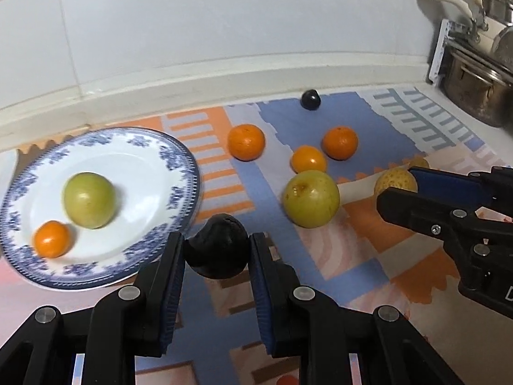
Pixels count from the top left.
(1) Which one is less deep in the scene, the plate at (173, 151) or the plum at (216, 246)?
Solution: That would be the plum.
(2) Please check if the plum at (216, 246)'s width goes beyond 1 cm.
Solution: Yes
